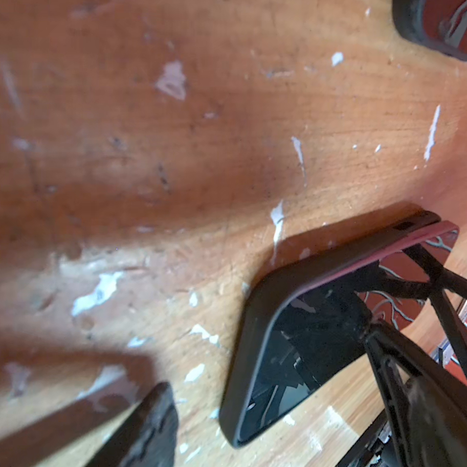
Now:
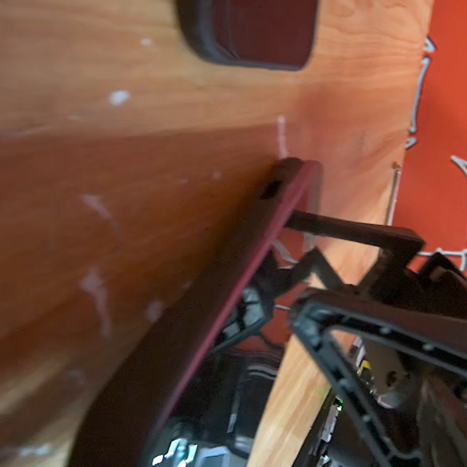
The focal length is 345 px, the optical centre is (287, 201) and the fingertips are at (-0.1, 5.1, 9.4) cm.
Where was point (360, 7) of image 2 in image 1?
out of view
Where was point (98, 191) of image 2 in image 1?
[302, 137]
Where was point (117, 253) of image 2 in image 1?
[297, 196]
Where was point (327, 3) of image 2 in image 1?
out of view
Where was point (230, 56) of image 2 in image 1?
[426, 37]
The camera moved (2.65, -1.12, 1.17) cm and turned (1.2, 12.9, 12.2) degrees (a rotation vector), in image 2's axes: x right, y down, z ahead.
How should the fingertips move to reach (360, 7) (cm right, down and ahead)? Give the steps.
Same point in image 1: out of view, so can't triangulate
Estimated depth ≈ 22.0 cm
Right of the camera ≈ 4.7 cm
Down from the camera ≈ -11.6 cm
Offset = (right, down, depth) - fingertips = (4.7, -11.6, 22.0) - (-0.1, 5.1, 9.4) = (4.8, -16.7, 12.6) cm
Is that point where the fingertips would close? no
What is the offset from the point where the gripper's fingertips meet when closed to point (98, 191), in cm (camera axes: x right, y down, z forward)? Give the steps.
Same point in image 1: (302, 137)
Lens distortion: small
Corrected for the turn = (302, 137) rotated by (-1.2, -12.9, -12.2) degrees = (211, 150)
Parallax in x = 211 - 98 = 113 px
Pixels from centre = 211 - 287 = -76 px
Depth = (focal length * move right - pixels from centre * move ahead) / parallax = (345 * 2.65 - (-76) * 1.17) / 113 = (914.25 - (-88.92)) / 113 = 1003.17 / 113 = 8.9 cm
Right of the camera = (x - centre x) * depth / focal length = (98 - 287) * 8.9 / 345 = -4.9 cm
Down from the camera = (y - centre y) * depth / focal length = (191 - 201) * 8.9 / 345 = -0.3 cm
Offset = (right, down, depth) - fingertips = (-4.9, -0.3, 8.9) - (-0.1, 5.1, 9.4) = (-4.8, -5.4, -0.5) cm
Is that point where the fingertips would close? no
